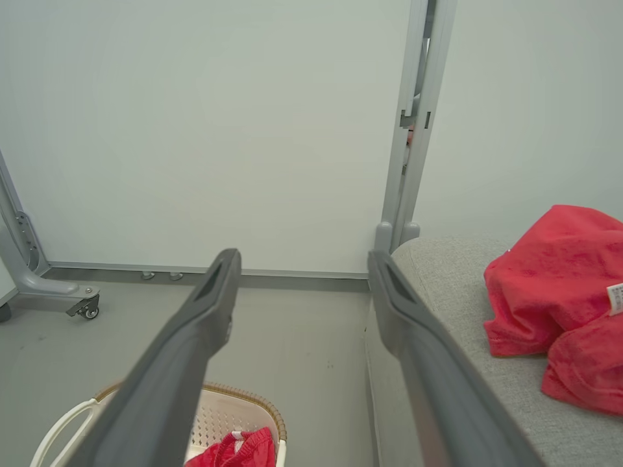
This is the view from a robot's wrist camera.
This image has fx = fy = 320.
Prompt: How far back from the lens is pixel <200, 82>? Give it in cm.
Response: 65.4 cm

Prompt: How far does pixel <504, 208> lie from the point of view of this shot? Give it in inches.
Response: 30.6 in

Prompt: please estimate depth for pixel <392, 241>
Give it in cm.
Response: 81.5 cm

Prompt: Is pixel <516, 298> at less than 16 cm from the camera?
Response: no

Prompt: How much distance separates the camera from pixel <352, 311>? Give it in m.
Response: 0.843 m

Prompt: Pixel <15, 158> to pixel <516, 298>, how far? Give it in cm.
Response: 103.5 cm

